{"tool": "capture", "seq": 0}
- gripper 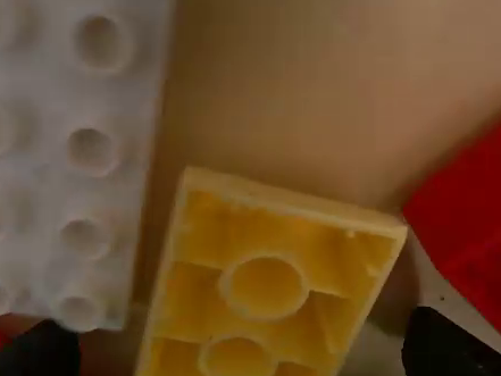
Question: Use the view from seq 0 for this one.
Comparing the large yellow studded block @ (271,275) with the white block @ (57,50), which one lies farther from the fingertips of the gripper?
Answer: The white block.

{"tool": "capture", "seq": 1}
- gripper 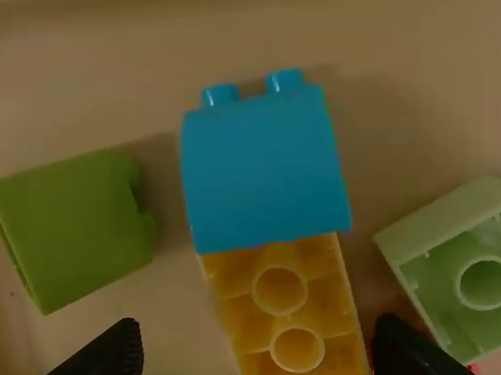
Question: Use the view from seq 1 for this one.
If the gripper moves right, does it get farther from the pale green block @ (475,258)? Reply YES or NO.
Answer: NO.

